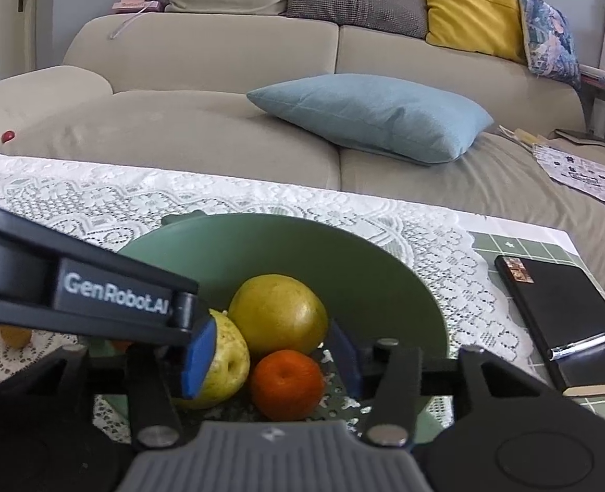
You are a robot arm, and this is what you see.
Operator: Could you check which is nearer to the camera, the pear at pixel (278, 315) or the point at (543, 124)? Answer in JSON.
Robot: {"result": "pear at pixel (278, 315)"}
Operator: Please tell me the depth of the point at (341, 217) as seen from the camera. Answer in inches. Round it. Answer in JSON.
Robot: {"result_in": 19}
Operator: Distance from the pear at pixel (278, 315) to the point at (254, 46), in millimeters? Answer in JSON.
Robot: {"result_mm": 1129}
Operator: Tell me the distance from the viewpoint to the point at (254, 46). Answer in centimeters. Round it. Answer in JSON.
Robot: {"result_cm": 113}
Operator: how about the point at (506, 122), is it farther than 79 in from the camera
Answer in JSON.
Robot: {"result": false}
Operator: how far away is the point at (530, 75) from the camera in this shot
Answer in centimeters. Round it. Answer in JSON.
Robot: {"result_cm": 112}
